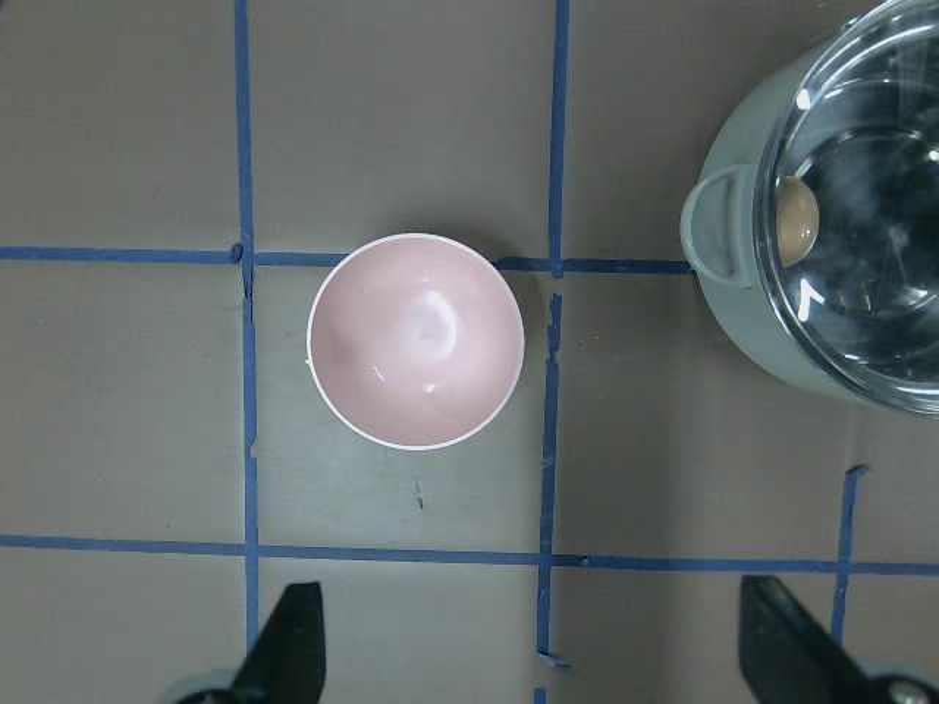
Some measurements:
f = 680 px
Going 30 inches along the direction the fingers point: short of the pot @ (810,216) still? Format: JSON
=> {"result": false}
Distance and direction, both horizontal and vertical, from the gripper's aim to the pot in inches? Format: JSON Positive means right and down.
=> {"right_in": 8.1, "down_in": -4.6}
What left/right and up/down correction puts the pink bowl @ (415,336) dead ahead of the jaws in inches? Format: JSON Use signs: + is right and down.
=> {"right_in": -2.2, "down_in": -1.3}
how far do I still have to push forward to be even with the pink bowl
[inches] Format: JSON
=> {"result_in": 14.3}
